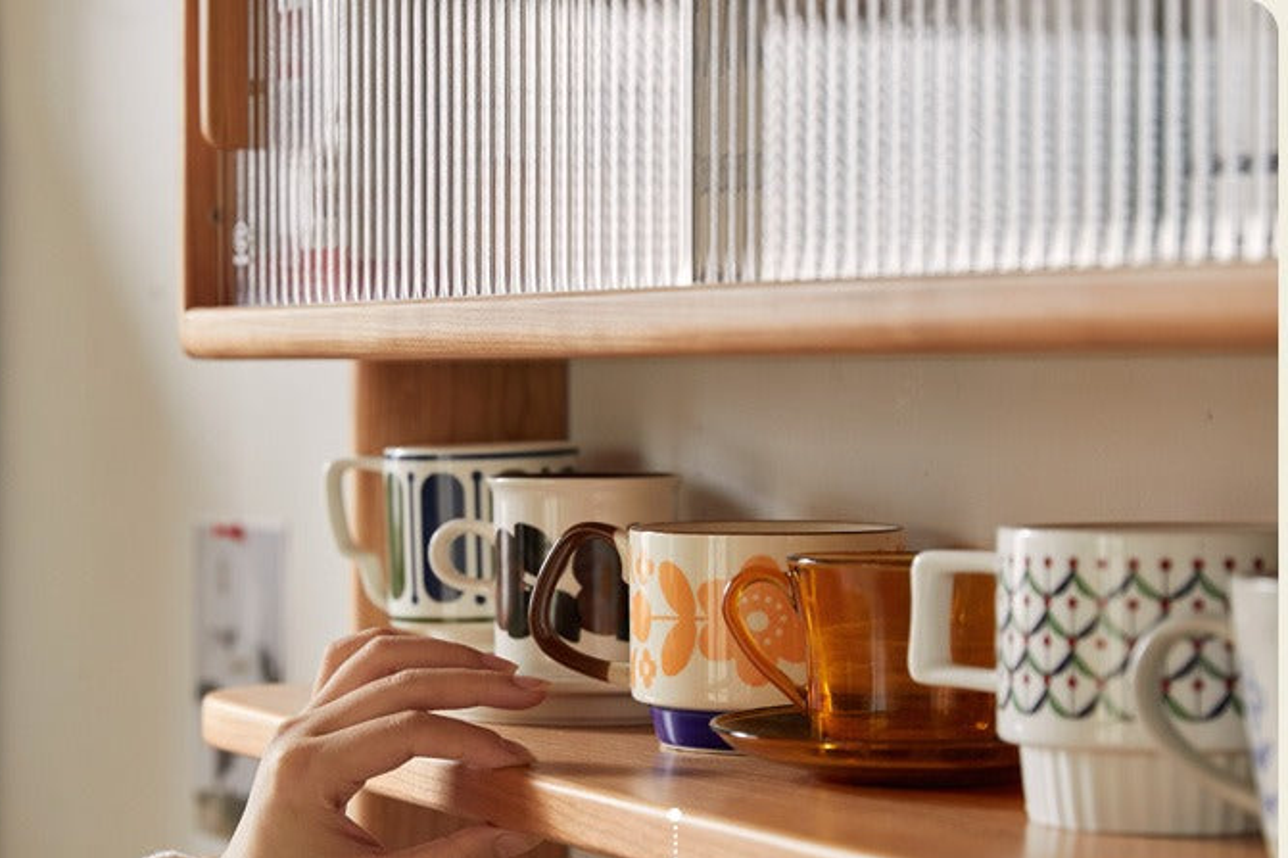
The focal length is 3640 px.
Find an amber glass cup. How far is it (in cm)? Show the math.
Location: (868, 655)
Edges: (739, 574), (995, 738)
Span in pixels = √((995 - 739)² + (738 - 574)²) = 304 px
Physical span ≈ 10.8 cm
Distance = focal length · physical span / span in pixels = 3640 · 10.8 / 304 = 129.3 cm
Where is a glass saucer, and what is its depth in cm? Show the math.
Location: (866, 755)
Edges: (713, 724), (1016, 774)
Span in pixels = √((1016 - 713)² + (774 - 724)²) = 307 px
Physical span ≈ 10.9 cm
Distance = focal length · physical span / span in pixels = 3640 · 10.9 / 307 = 129.2 cm
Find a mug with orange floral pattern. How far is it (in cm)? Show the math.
Location: (693, 613)
Edges: (555, 659), (901, 540)
Span in pixels = √((901 - 555)² + (659 - 540)²) = 366 px
Physical span ≈ 13.8 cm
Distance = focal length · physical span / span in pixels = 3640 · 13.8 / 366 = 137.2 cm
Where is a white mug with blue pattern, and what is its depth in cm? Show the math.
Location: (429, 511)
Edges: (363, 588), (507, 442)
Span in pixels = √((507 - 363)² + (588 - 442)²) = 205 px
Physical span ≈ 8.9 cm
Distance = focal length · physical span / span in pixels = 3640 · 8.9 / 205 = 158.0 cm
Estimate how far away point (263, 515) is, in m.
2.085
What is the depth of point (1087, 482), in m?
1.348
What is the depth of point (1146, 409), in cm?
131.8
